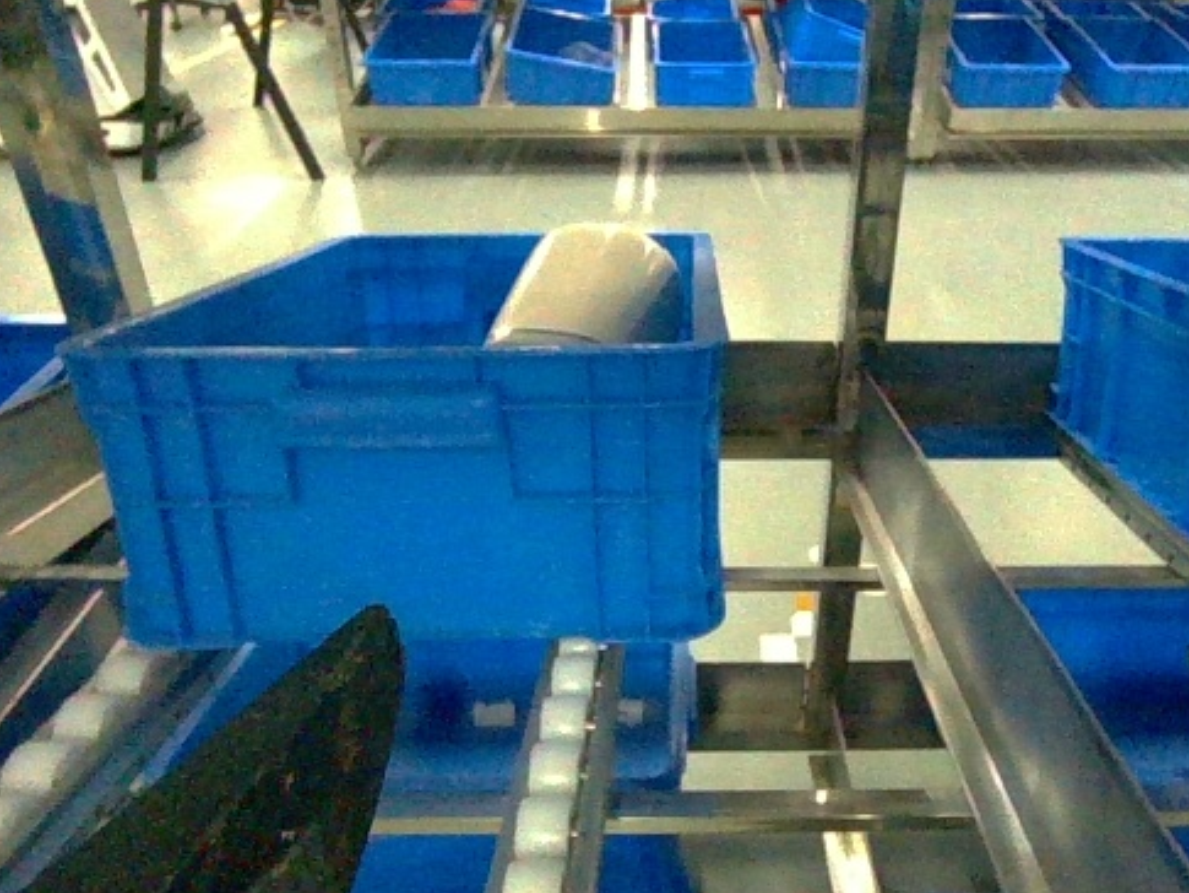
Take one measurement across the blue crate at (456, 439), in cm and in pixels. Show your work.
Physical span ≈ 30.2 cm
Edge pixels: (95, 445), (720, 436)
Apparent span = √((720 − 95)² + (445 − 436)²) = 625 px
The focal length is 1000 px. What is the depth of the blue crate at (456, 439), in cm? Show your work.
Distance from the camera = focal length × physical span ÷ apparent span = 1000 × 30.2 ÷ 625 = 48.3 cm
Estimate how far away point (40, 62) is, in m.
0.77
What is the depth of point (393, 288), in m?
0.87
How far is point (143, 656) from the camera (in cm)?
54.4
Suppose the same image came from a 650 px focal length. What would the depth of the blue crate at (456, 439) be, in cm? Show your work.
Distance from the camera = focal length × physical span ÷ apparent span = 650 × 30.2 ÷ 625 = 31.4 cm
